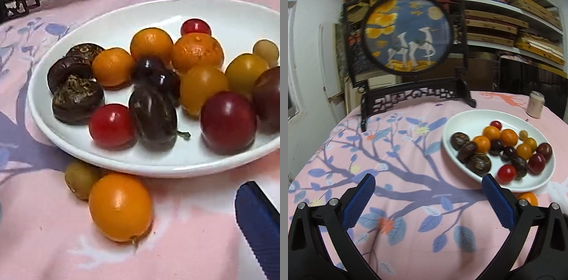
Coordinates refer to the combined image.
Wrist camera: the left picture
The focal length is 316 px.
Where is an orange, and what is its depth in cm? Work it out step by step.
Location: (121, 206)
Opposite edges: (93, 220), (150, 195)
Size in pixels = √((150 − 93)² + (220 − 195)²) = 62 px
True size ≈ 3.5 cm
Depth = focal length × true size ÷ size in pixels = 316 × 3.5 ÷ 62 = 17.8 cm
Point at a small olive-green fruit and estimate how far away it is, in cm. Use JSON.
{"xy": [81, 179], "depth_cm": 19.2}
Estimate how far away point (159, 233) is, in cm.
17.0
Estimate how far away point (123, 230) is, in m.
0.160
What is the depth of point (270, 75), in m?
0.187
